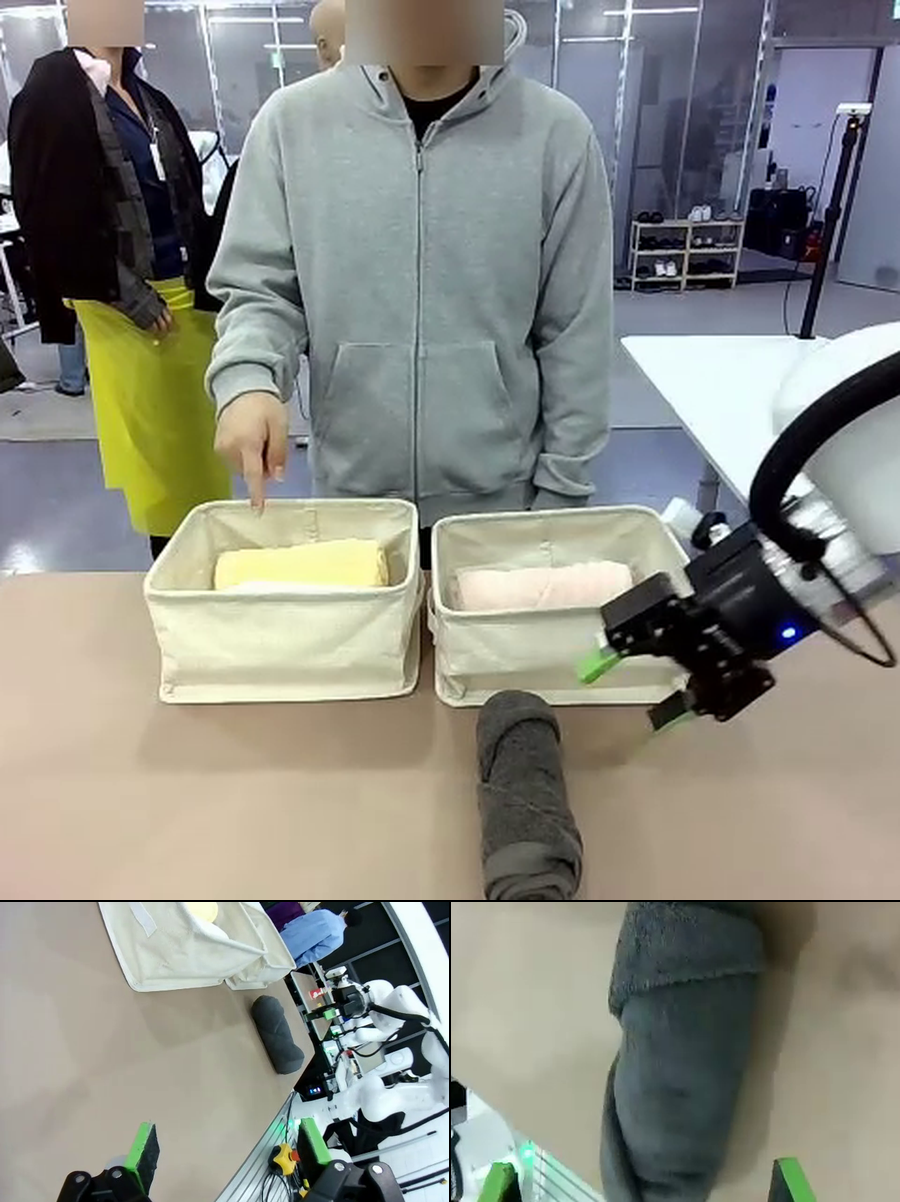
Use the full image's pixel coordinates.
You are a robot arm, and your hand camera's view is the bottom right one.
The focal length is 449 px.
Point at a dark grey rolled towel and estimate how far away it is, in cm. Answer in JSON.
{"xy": [679, 1045], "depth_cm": 21.4}
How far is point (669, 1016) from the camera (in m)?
0.211
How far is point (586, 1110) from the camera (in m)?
0.383
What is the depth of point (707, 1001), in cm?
20.5
